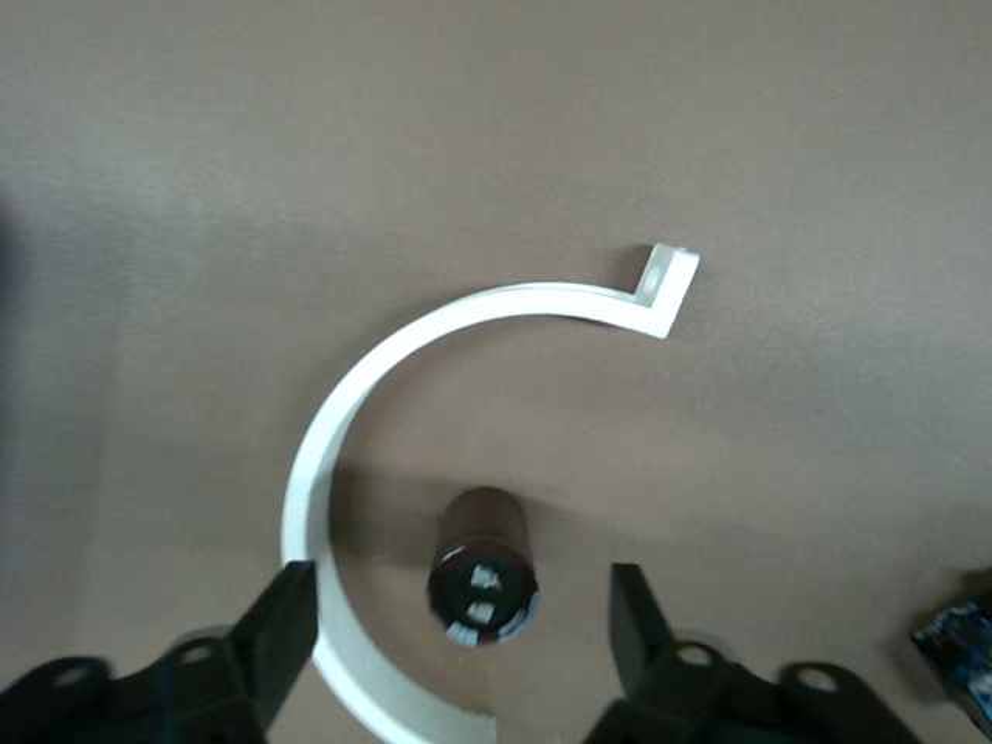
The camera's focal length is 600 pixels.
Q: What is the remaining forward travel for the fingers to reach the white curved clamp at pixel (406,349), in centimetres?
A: 0.8 centimetres
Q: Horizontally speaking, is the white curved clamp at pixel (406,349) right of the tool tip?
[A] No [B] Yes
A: A
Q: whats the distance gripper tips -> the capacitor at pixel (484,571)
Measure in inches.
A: 0.7 inches
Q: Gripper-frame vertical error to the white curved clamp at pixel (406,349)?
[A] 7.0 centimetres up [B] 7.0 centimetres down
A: A
